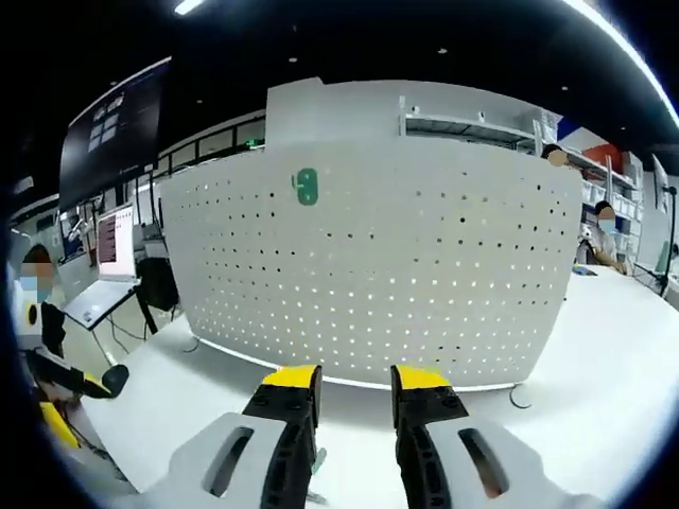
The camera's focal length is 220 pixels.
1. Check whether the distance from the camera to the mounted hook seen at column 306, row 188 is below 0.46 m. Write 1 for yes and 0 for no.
1
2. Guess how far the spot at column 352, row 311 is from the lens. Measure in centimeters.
Around 29.6 cm.
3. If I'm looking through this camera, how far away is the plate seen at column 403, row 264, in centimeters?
Around 25.9 cm.
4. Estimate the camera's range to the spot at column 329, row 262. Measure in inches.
Around 11.0 in.
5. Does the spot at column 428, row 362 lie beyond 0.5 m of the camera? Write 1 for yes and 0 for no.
0
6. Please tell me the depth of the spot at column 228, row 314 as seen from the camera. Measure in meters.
Around 0.357 m.
